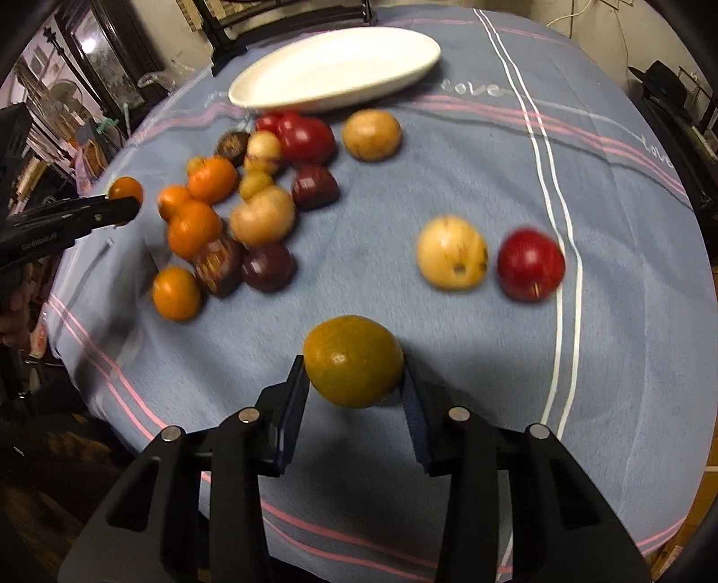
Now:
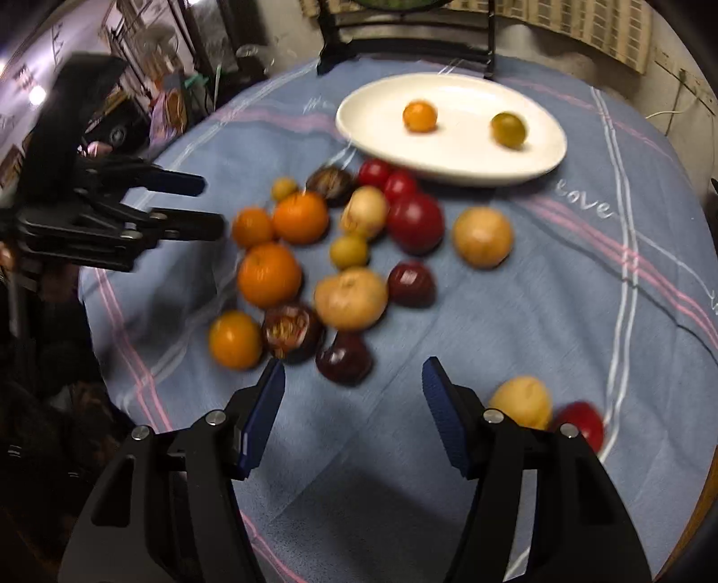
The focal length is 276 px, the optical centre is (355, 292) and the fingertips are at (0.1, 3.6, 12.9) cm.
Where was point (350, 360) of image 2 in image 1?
[271, 263]
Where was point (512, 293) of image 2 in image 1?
[413, 169]
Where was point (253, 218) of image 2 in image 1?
[170, 193]
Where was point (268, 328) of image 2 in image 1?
[199, 270]
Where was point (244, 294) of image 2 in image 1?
[175, 252]
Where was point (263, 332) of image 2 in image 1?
[197, 277]
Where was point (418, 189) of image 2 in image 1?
[304, 118]
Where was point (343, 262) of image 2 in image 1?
[250, 192]
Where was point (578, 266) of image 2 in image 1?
[477, 134]
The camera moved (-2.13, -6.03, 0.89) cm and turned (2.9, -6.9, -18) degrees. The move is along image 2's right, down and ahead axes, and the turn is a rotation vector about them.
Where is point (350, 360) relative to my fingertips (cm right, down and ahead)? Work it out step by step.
Match in image 1: (271, 263)
Lens distortion: small
With the camera's turn undone = (271, 263) rotated by (-2.9, 6.9, 18) degrees = (316, 259)
Shift in y = 259 − 360 = -101 px
Pixels from centre = 259 − 292 = -33 px
Depth = (focal length × move down − pixels from centre × move ahead) / shift = (276 × (-6.03) − (-33) × 0.89) / (-101) = (-1664.28 − (-29.37)) / (-101) = -1634.91 / (-101) = 16.2 cm
Right of the camera = (x − centre x) × depth / focal length = (350 − 355) × 16.2 / 276 = -0.3 cm
Down from the camera = (y − centre y) × depth / focal length = (360 − 292) × 16.2 / 276 = 4.0 cm
From the fingertips = (right, down, depth) − fingertips = (-0.3, 4.0, 16.2) − (0.1, 3.6, 12.9) = (-0.4, 0.4, 3.3) cm
Between the fingers? no
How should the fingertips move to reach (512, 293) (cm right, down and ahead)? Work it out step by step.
Match in image 1: (413, 169)
Lens distortion: too large to triangulate
Estimated depth ≈ 16.9 cm
Right of the camera ≈ 10.8 cm
Down from the camera ≈ 0.0 cm
From the fingertips = (right, down, depth) − fingertips = (10.8, 0.0, 16.9) − (0.1, 3.6, 12.9) = (10.7, -3.6, 4.0) cm
Between the fingers? no
